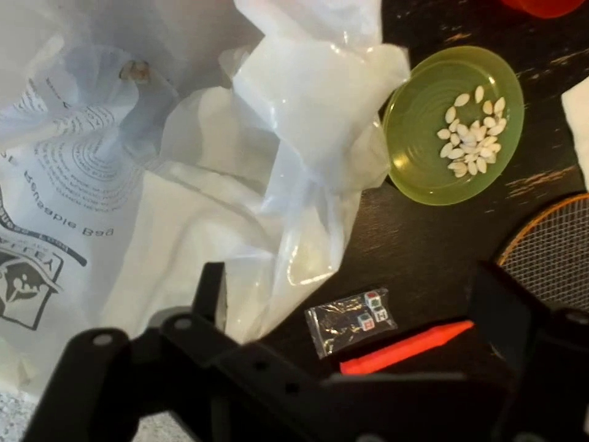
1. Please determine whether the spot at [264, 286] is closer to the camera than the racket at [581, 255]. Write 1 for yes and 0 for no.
1
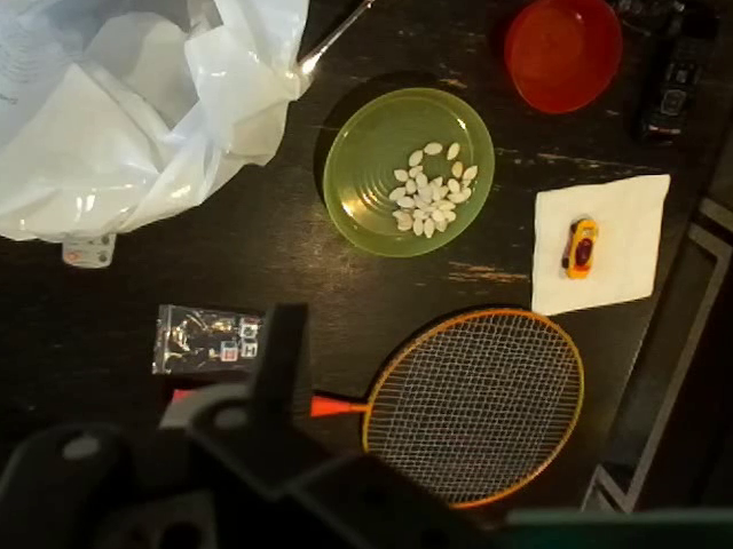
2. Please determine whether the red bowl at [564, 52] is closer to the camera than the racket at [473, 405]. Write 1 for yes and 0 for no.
1
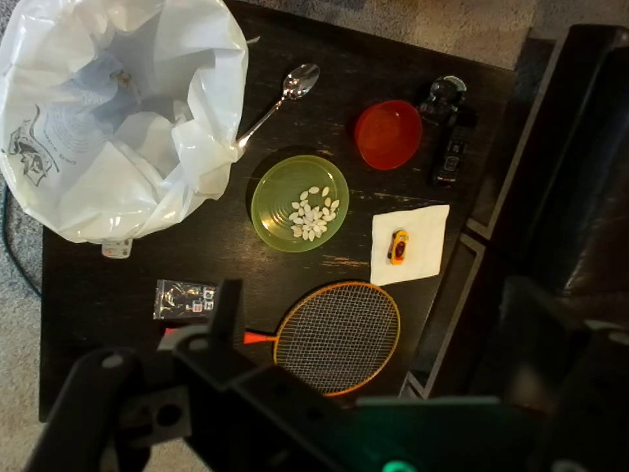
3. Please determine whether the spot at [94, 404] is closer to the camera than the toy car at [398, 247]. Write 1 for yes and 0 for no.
1
